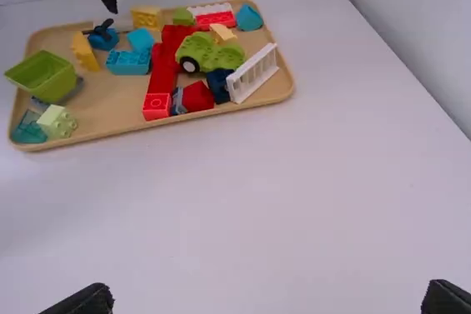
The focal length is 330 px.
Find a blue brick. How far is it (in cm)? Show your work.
Position in the image: (142, 41)
Edge pixels: (131, 45), (151, 35)
Span in pixels = √((151 - 131)² + (45 - 35)²) = 22 px
Physical span ≈ 3.4 cm
Distance = focal length · physical span / span in pixels = 330 · 3.4 / 22 = 51.0 cm
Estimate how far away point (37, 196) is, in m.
0.37
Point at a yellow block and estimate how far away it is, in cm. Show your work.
Position in the image: (80, 47)
Edge pixels: (74, 34), (92, 70)
Span in pixels = √((92 - 74)² + (70 - 34)²) = 40 px
Physical span ≈ 6.0 cm
Distance = focal length · physical span / span in pixels = 330 · 6.0 / 40 = 49.5 cm
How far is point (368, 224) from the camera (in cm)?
35.3
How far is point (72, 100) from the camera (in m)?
0.45
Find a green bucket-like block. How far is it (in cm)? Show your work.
Position in the image: (47, 85)
Edge pixels: (22, 61), (71, 90)
Span in pixels = √((71 - 22)² + (90 - 61)²) = 57 px
Physical span ≈ 7.3 cm
Distance = focal length · physical span / span in pixels = 330 · 7.3 / 57 = 42.3 cm
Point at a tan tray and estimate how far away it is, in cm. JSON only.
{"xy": [106, 106], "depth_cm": 44.8}
